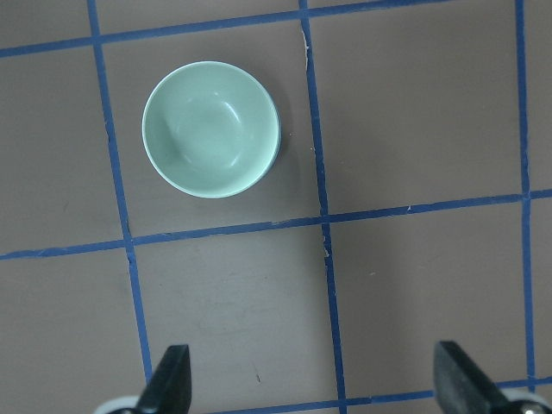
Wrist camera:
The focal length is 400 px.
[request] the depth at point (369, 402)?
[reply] 51 cm.
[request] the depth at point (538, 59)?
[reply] 46 cm.
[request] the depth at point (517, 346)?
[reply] 50 cm.
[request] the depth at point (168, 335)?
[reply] 50 cm.
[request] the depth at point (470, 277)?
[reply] 49 cm.
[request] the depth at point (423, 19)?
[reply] 46 cm.
